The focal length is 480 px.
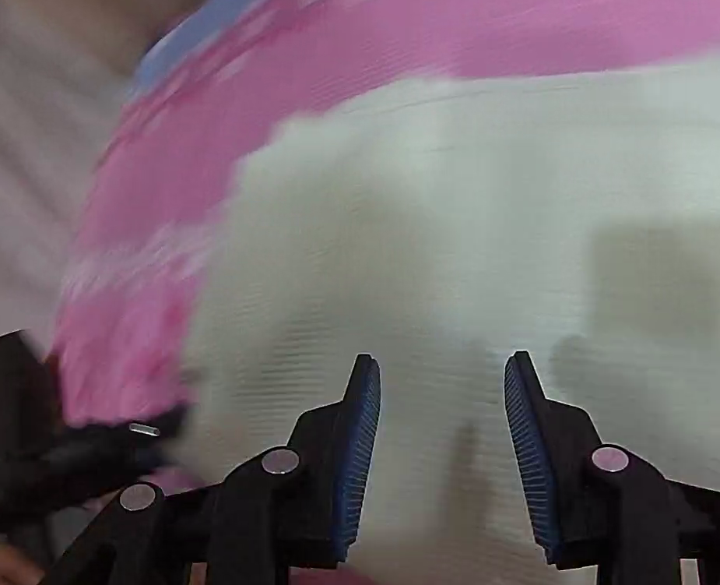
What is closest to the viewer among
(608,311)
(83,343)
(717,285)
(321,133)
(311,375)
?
(717,285)

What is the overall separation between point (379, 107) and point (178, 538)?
0.959 feet

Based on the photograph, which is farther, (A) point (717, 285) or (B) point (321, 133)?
(B) point (321, 133)

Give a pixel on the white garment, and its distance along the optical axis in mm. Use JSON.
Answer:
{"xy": [514, 233], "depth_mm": 221}

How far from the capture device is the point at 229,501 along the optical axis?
0.072 m

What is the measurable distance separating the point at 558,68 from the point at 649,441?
0.196m

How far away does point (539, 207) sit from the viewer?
0.712 feet

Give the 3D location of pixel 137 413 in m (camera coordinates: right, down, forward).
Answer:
(-0.223, 0.121, 0.434)

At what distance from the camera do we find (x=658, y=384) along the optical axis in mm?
161

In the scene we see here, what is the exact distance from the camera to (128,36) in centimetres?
74.6

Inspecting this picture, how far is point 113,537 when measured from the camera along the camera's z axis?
0.063 metres

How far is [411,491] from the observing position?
221 mm

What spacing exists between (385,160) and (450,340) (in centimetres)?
12.3

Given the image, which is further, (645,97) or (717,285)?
(645,97)

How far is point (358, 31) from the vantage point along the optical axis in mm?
355

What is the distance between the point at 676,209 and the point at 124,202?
2.136 ft

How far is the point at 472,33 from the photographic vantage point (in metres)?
0.273

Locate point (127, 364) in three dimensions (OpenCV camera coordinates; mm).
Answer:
(-252, 80, 474)
